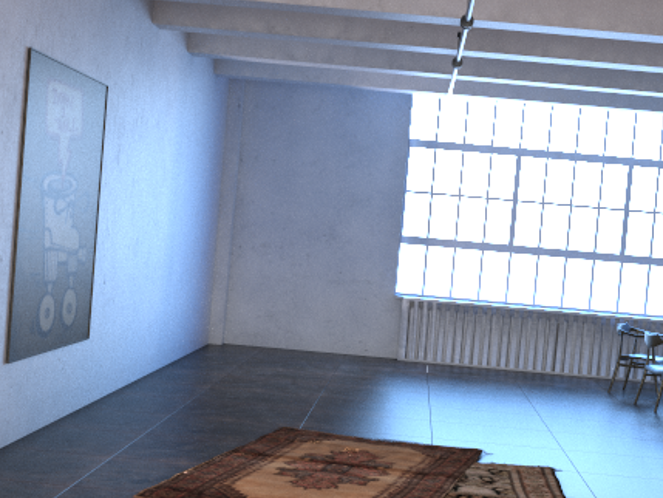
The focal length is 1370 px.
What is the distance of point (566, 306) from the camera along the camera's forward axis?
1860 centimetres

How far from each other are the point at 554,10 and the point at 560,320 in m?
7.77

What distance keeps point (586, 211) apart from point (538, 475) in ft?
30.6

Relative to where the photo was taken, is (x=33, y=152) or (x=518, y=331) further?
(x=518, y=331)

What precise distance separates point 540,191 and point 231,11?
6801 millimetres

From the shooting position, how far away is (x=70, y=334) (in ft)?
35.9

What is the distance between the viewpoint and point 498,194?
61.2 feet

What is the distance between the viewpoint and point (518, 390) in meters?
15.8

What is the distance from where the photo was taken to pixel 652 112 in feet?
55.4

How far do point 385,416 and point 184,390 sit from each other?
2061 millimetres

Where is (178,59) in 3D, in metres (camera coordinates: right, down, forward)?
(-1.61, -2.00, 14.68)

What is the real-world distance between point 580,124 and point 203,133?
5.29m

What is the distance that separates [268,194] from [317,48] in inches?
156

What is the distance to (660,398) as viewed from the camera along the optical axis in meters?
16.2

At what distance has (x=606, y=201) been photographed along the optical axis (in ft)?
60.9

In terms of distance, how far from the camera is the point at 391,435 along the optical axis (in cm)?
1137

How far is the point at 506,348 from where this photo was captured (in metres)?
18.3

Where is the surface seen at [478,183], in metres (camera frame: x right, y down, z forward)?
(2.01, -0.89, 18.65)

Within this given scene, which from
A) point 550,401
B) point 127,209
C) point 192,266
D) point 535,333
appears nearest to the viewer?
point 127,209

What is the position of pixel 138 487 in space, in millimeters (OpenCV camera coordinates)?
(-1171, 1454, 8332)

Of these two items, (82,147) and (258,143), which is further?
(258,143)

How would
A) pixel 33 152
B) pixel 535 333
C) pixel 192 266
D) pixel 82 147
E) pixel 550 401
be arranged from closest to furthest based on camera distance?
pixel 33 152 → pixel 82 147 → pixel 550 401 → pixel 192 266 → pixel 535 333

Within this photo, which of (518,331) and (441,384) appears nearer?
(441,384)
